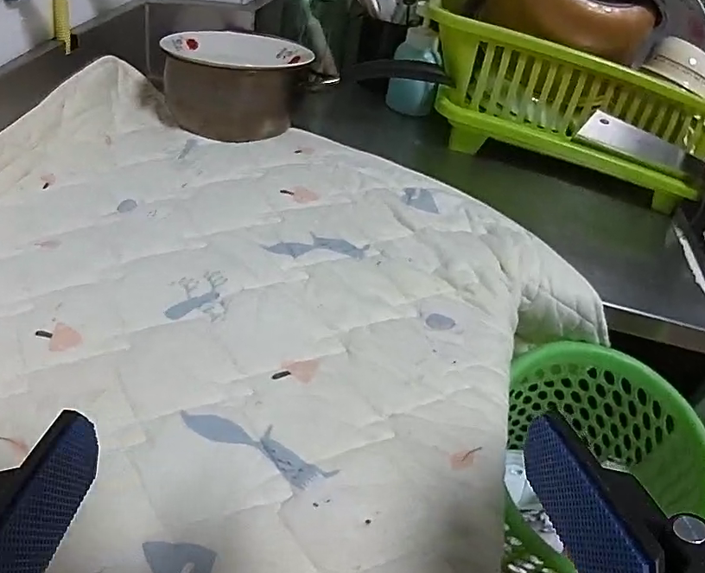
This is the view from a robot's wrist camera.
**Estimate the true distance between the green dish rack at (574,97) and the surface at (302,479). I need it in millimeters.**
525

**Compared with the surface at (111,29), is the surface at (437,404) closer to the camera? Answer yes or no.**
Yes

**What's the z-distance of the green dish rack at (574,97) from the camera in millimeters?**
573

**What's the camera's distance to the quilted white cloth at (151,330) in millimeters?**
368

**What is the depth value of the surface at (449,340) in millimeters?**
408

